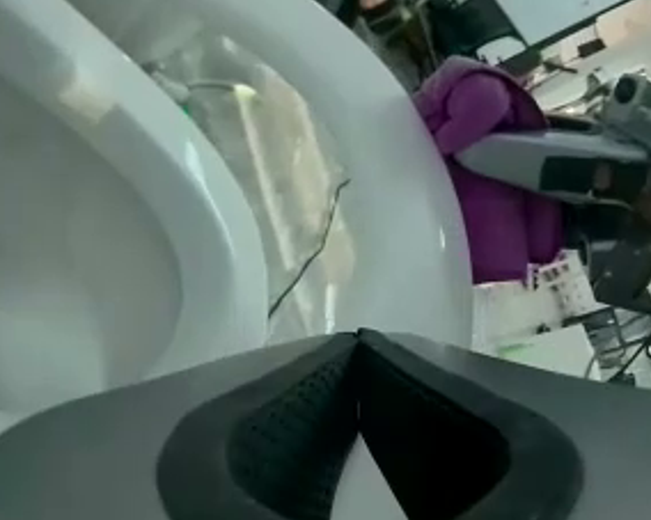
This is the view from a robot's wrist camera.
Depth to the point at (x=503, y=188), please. 16.4 cm, roughly.
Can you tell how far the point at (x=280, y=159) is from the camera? The camera is 109.1 cm from the point at (x=280, y=159).
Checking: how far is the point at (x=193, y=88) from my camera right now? Close to 82.8 cm.
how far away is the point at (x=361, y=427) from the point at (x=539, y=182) 13.4 cm or so.
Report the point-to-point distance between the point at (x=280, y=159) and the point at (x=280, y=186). roughly 10.1 cm
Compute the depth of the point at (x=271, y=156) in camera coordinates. 106.1 cm or so.
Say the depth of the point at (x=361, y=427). About 12.1 cm from the camera.
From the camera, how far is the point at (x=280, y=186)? Maybe 106.8 cm.
